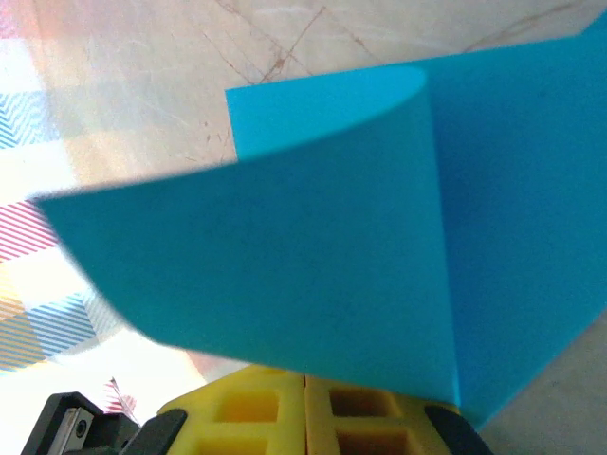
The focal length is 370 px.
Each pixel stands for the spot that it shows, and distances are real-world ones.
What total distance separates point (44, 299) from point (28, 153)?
0.282 meters

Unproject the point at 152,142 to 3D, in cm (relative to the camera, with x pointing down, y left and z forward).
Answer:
(-3.1, 5.2, 13.2)

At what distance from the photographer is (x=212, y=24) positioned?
0.081 metres

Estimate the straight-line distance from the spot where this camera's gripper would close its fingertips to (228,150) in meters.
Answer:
0.058

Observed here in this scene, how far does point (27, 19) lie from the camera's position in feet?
0.723

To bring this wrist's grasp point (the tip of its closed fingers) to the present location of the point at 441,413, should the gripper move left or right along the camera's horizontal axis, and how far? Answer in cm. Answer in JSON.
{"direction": "right", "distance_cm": 2.0}

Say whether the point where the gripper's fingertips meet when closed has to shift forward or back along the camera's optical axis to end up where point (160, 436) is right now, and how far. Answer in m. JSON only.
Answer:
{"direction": "back", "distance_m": 0.036}

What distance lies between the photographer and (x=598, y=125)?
0.038 meters

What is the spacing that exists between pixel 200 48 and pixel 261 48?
0.024 m

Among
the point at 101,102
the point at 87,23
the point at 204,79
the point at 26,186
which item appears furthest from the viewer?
the point at 26,186

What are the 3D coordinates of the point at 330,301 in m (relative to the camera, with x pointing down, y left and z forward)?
(0.010, -0.004, 0.052)

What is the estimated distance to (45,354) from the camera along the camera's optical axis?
0.618 meters

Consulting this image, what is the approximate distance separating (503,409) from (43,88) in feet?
1.027

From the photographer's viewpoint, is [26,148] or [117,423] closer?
[117,423]

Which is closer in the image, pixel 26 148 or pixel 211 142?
pixel 211 142

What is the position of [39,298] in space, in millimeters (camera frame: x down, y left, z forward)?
(116, 434, 616)

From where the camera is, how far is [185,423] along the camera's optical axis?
60 mm

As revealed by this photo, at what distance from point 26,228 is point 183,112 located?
2.160 ft

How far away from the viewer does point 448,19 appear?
4.5 cm

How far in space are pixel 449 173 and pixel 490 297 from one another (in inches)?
0.70

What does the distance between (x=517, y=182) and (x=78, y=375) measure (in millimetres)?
772

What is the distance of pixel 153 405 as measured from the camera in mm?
347

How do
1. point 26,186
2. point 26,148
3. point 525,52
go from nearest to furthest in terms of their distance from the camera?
point 525,52 → point 26,148 → point 26,186

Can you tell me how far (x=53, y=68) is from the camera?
21.0cm

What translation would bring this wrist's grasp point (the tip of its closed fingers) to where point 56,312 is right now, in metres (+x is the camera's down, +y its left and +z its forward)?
(0.107, 0.414, 0.535)

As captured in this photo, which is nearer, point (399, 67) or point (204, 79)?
point (399, 67)

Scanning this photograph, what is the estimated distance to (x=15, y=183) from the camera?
60.6cm
